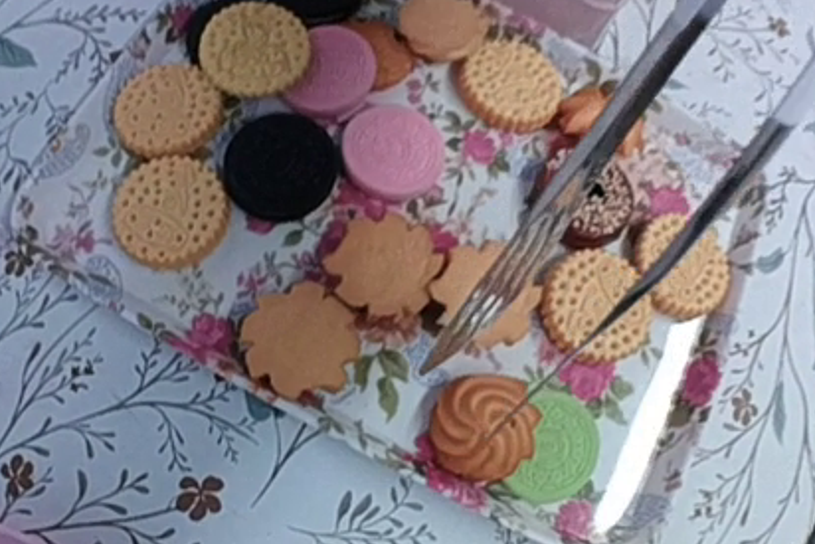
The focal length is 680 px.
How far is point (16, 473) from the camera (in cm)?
24.1
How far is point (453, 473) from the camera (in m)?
0.25
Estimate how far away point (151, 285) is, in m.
0.26
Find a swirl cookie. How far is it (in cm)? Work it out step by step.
Position in the image: (473, 404)
Edges: (430, 429), (535, 429)
Size in pixels = 535 - 430 = 105 px
Physical size ≈ 3.9 cm
Depth = focal length · physical size / size in pixels = 680 · 3.9 / 105 = 25.3 cm
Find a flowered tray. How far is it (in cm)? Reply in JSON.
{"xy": [639, 398], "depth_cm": 26.7}
